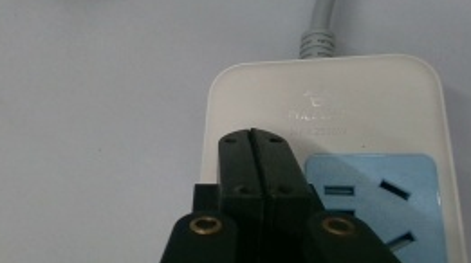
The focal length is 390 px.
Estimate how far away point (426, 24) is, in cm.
14.8
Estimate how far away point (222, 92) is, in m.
0.129
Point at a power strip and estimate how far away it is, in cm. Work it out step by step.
Pixel: (354, 108)
Edges: (218, 77), (455, 188)
Apparent size = √((455 - 218)² + (188 - 77)²) = 262 px
Real size ≈ 7.5 cm
Depth = focal length × real size / apparent size = 390 × 7.5 / 262 = 11.2 cm
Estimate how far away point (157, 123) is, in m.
0.162
